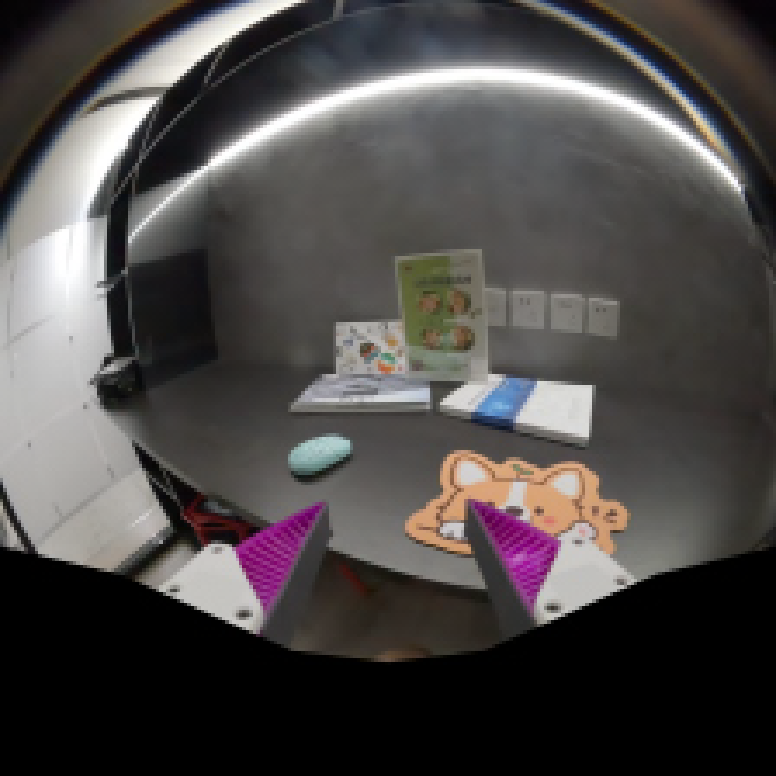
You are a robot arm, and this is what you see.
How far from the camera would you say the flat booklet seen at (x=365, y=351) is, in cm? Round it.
85 cm
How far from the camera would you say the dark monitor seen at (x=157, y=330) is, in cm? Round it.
88 cm
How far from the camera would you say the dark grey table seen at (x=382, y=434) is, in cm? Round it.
54 cm
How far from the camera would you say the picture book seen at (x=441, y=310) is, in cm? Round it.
70 cm
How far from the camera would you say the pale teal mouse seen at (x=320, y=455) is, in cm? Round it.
43 cm
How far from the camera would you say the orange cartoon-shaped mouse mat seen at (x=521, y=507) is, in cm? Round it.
32 cm
